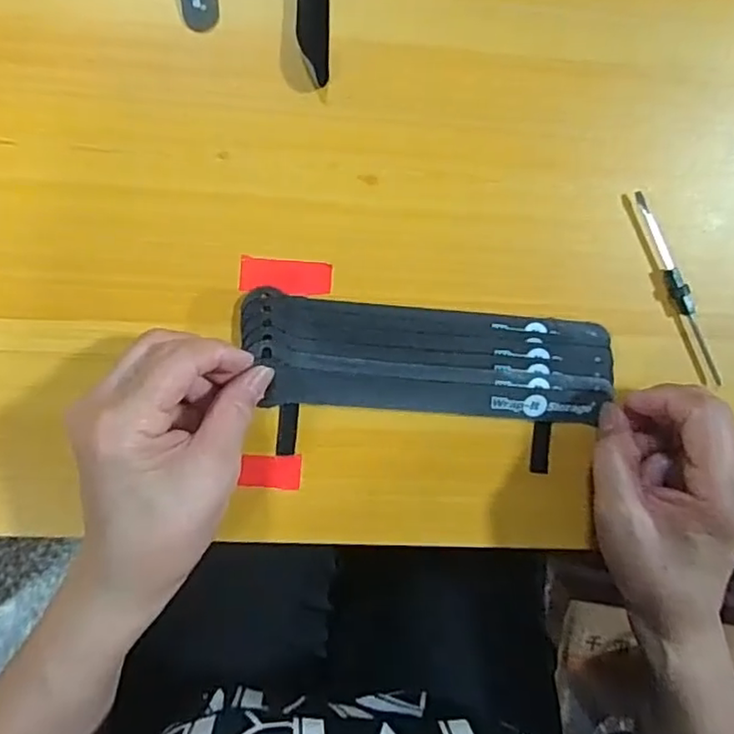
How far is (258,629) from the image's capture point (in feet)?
1.398

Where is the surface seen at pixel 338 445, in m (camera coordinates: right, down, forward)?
(-0.015, 0.040, 0.348)

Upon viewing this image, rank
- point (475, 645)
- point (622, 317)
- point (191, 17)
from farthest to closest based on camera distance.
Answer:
point (475, 645) → point (622, 317) → point (191, 17)

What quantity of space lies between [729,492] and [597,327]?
3.97 inches

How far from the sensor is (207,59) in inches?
12.23

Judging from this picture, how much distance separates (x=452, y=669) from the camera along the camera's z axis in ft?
1.335

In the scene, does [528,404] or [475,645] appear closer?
[528,404]

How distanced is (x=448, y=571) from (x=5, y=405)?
277 millimetres

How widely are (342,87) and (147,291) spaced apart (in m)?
0.151

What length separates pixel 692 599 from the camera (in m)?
0.303

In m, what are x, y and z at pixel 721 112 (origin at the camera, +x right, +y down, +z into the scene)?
(0.203, -0.146, 0.334)

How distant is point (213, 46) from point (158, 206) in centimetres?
9.1

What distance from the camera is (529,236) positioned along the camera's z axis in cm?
33.9

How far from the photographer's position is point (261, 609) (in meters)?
0.427

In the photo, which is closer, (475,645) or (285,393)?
(285,393)

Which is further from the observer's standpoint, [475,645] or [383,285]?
[475,645]

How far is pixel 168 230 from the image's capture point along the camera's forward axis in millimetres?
323

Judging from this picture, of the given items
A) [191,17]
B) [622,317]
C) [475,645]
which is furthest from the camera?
[475,645]

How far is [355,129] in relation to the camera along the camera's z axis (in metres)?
0.319

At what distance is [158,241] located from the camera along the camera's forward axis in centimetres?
32.4

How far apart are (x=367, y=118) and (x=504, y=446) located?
195 mm

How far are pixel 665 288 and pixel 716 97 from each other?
0.115 meters

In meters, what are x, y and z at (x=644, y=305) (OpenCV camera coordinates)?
(0.156, -0.037, 0.346)
